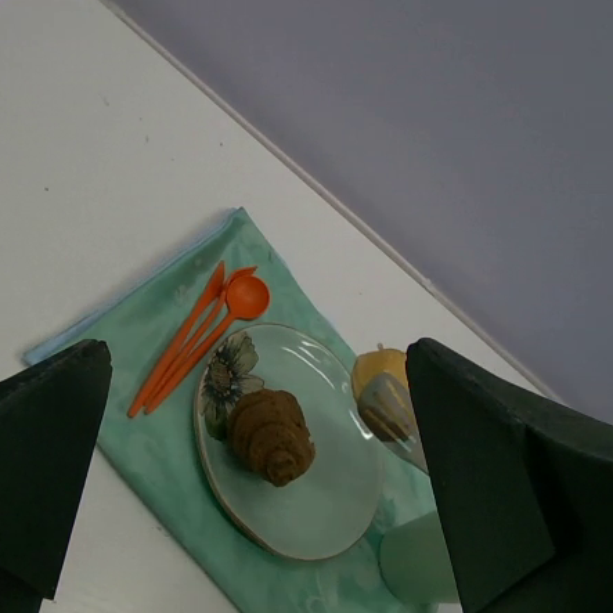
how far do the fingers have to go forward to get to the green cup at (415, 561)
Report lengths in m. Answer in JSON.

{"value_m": 0.022}

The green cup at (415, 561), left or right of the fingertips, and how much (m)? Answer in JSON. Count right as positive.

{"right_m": 0.116}

